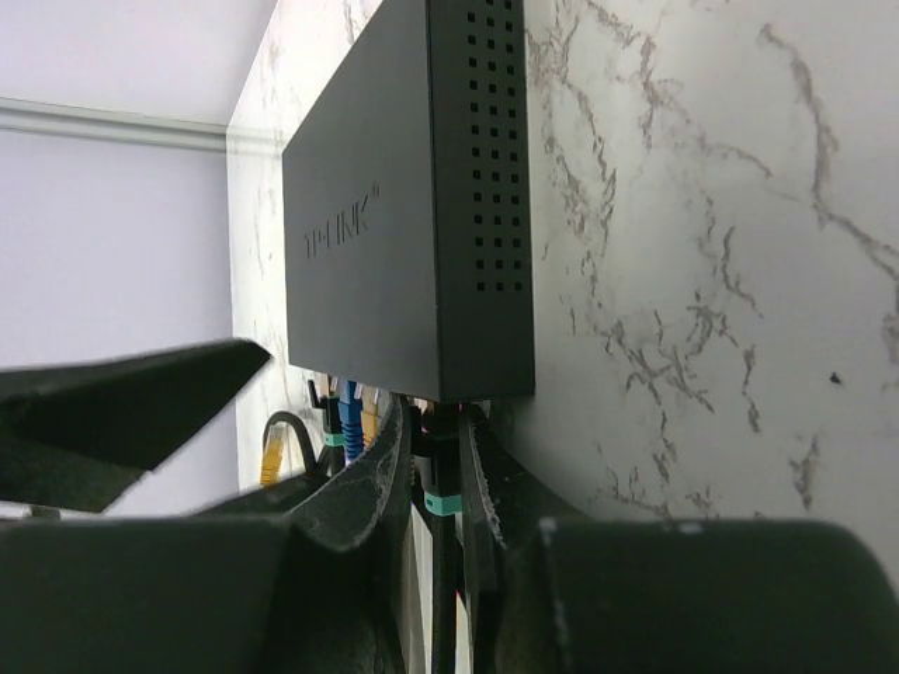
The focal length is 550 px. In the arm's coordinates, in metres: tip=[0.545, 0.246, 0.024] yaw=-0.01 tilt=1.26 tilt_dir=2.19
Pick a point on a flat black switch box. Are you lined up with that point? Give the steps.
Flat black switch box: pixel (408, 211)
Spot straight below the gripper: (477, 412)
Offset right in the picture ≈ 0.015 m, after correcting for the viewing angle (in raw pixels, the point is left of the landing spot)
Offset up in the picture ≈ 0.050 m
Picture right, in the arm's axes = (cos(yaw), sin(yaw)) = (cos(-0.01), sin(-0.01)) = (1.000, -0.010)
Picture up, in the arm's axes = (-sin(yaw), cos(yaw)) = (0.010, 1.000)
Move = offset right × picture right + offset up × picture up = 0.015 × (1.000, -0.010) + 0.050 × (0.010, 1.000) = (0.015, 0.050) m
New position = tip + move = (0.545, 0.246) + (0.015, 0.050) = (0.560, 0.296) m
Distance to move = √(0.015² + 0.050²) = 0.052 m
Lined up (within 0.02 m)? 0.052 ≥ 0.02, so no
